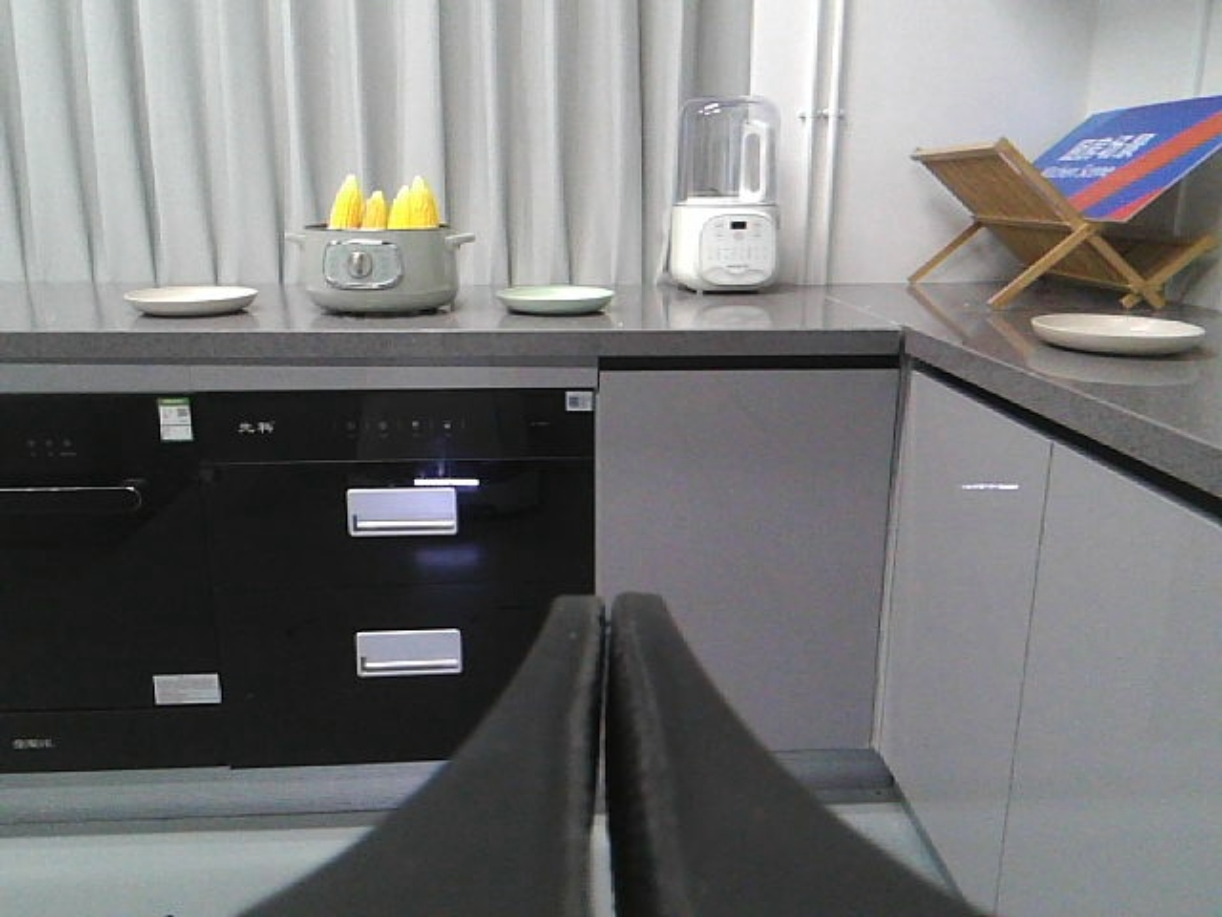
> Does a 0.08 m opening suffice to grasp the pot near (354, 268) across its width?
No.
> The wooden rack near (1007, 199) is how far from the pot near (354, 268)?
Around 1.13 m.
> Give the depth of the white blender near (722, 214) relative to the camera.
Around 1.76 m.
